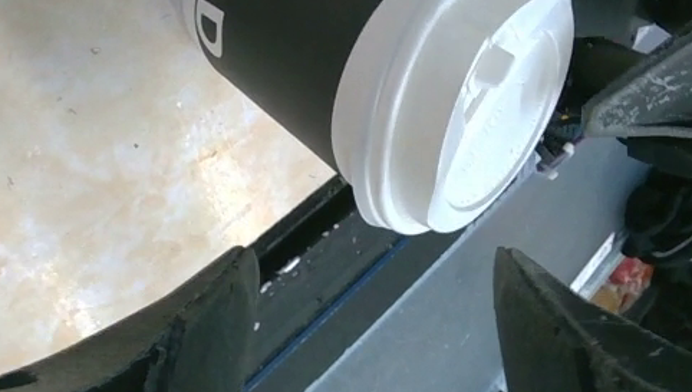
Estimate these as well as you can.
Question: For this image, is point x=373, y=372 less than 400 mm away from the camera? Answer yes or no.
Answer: no

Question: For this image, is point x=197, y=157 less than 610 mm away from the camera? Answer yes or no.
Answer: yes

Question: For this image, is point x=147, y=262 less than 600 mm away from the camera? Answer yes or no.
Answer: yes

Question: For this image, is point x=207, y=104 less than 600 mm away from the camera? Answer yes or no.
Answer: yes

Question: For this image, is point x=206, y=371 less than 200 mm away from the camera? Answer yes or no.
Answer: yes

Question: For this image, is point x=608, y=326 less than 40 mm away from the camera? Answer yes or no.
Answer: no

